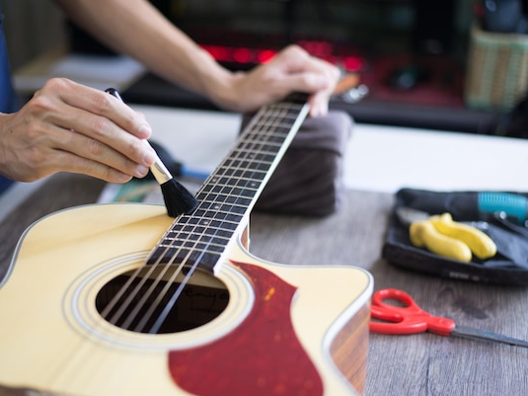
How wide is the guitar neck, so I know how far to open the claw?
~0.052 metres
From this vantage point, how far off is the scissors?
~0.997 metres
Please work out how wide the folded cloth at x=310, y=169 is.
~0.136 metres
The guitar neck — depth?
~1.049 metres
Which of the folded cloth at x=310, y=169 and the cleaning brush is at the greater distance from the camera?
The folded cloth
